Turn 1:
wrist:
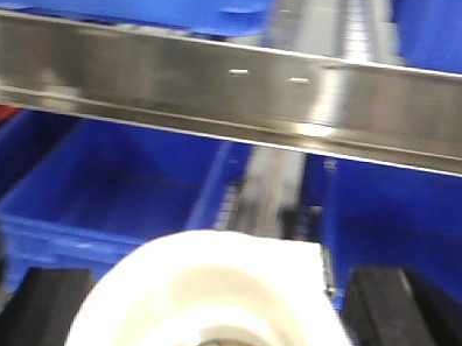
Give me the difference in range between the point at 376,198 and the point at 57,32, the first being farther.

I'd say 27.3 in.

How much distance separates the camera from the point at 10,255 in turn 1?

Depth: 41.0 in.

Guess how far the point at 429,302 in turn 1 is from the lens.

Its depth is about 4.0 in.

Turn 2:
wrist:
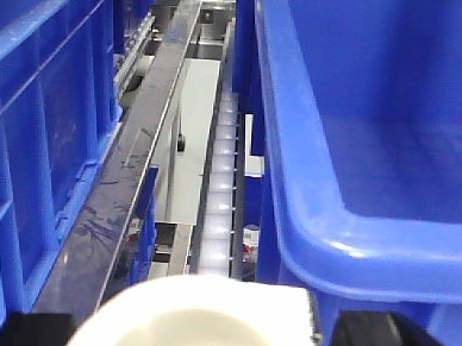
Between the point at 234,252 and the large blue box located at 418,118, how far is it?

I'd say 11.3 in.

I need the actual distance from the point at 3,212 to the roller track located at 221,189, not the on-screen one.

It comes to 9.7 in.

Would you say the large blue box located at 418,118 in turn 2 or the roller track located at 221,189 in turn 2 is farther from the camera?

The large blue box sits farther back.

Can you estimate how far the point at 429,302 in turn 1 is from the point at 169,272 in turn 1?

It comes to 1.8 in.

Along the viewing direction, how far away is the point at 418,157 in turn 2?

It's about 22.4 in away.

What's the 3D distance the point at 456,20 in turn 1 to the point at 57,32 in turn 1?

Somewhere around 14.3 in.

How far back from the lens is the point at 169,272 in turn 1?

Depth: 4.1 in.

